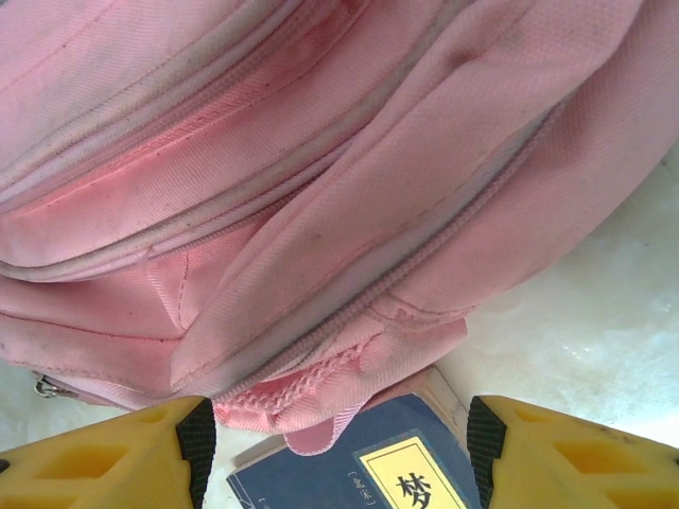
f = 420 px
The spot at pixel (329,340) or the book located at (309,478), farther from camera?
The book located at (309,478)
From the viewpoint of this shot, is the spot at pixel (125,165) under 30 cm away? Reply YES or NO.
YES
Which is at a greater distance from the camera, the spot at pixel (601,308) or the spot at pixel (397,231)?
The spot at pixel (601,308)
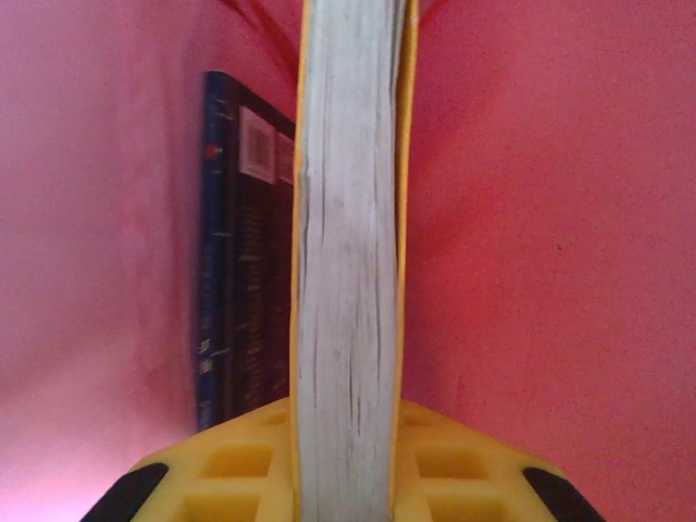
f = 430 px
The spot at pixel (40,471) or the yellow-covered book located at (348,218), farther from camera?
The spot at pixel (40,471)
From the viewpoint of this shot, is the spot at pixel (412,411) under 15 cm away? Reply YES or NO.
YES
Which is at a greater distance from the camera, the spot at pixel (264,507) or the spot at pixel (72,260)?
The spot at pixel (72,260)
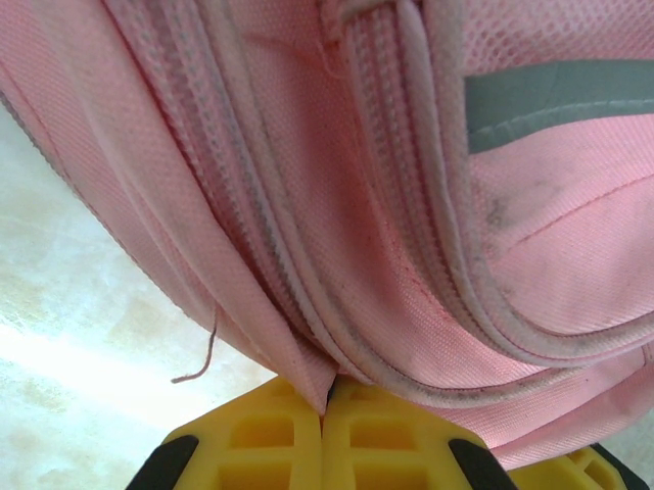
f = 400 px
The spot at pixel (69,212) or the spot at pixel (634,446), farther from camera?
The spot at pixel (634,446)
From the viewpoint of this shot, is the spot at pixel (366,430) under 20 cm away? Reply YES or NO.
YES
Which is at a greater distance from the camera, the spot at pixel (236,233) or the spot at pixel (44,306)?
The spot at pixel (44,306)
